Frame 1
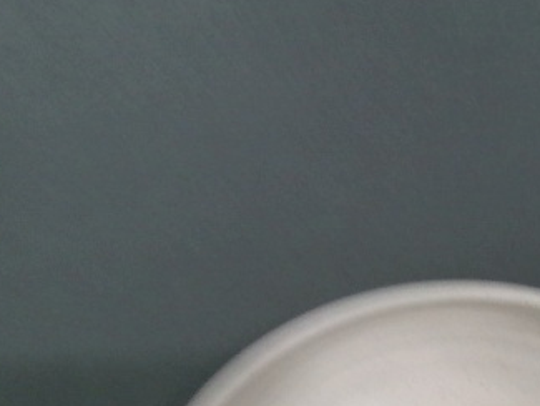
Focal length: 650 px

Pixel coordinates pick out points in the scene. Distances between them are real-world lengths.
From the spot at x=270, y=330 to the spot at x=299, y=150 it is 60 mm.
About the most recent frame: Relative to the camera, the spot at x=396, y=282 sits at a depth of 205 mm.
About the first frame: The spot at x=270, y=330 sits 215 mm from the camera.
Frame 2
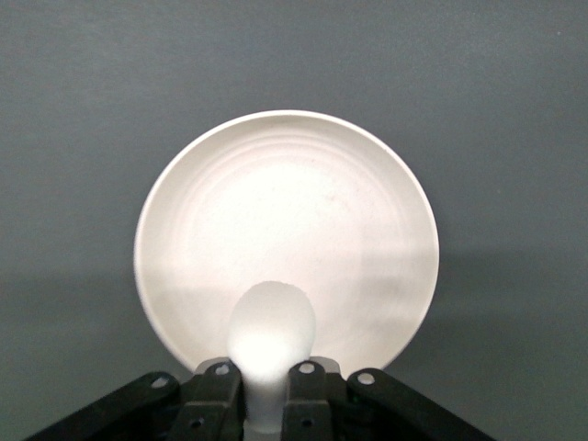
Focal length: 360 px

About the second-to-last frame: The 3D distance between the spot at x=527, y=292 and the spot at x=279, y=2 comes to 116 mm.
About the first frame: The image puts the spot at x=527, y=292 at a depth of 178 mm.
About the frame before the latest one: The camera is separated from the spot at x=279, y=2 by 206 mm.
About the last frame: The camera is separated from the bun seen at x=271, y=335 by 125 mm.
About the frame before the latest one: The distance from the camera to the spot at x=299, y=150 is 208 mm.
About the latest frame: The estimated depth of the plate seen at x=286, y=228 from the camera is 252 mm.
